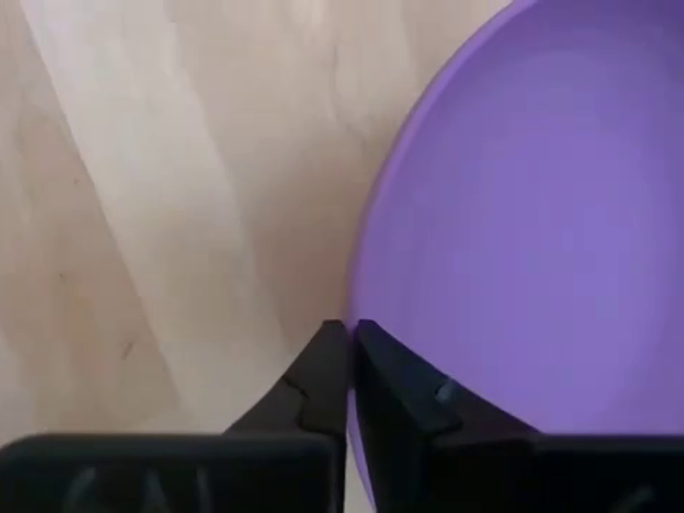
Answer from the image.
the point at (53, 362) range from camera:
0.154 metres
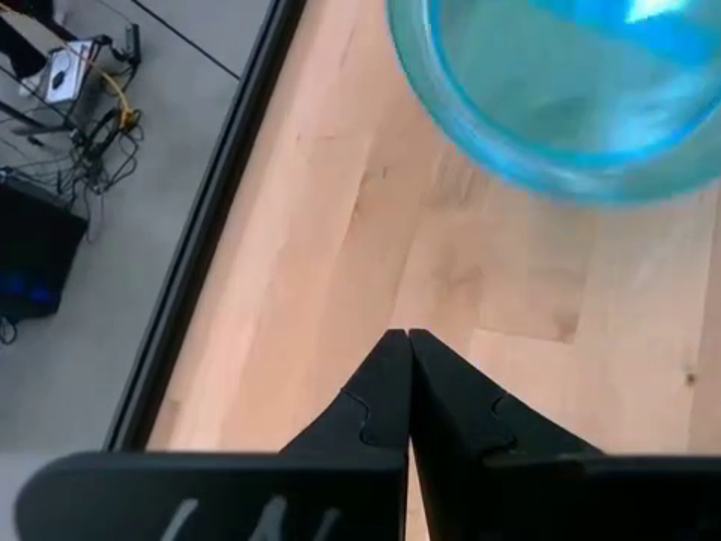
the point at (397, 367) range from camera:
0.084 metres
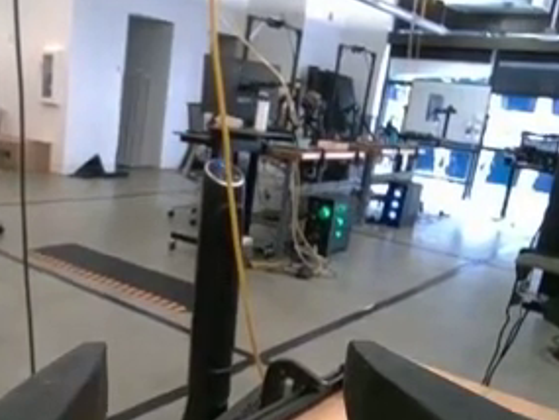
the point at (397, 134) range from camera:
5.452 metres
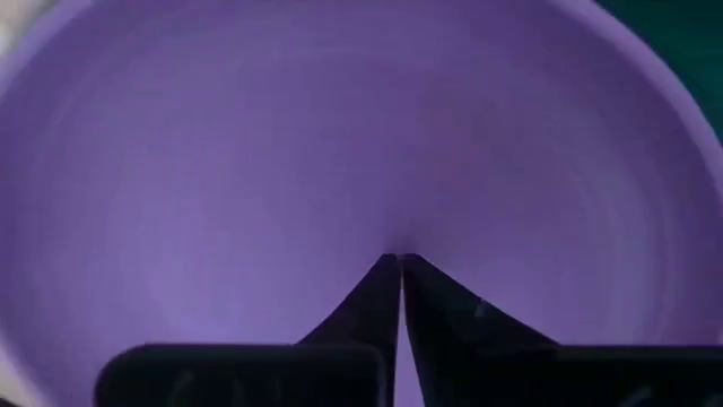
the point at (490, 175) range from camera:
0.120 metres
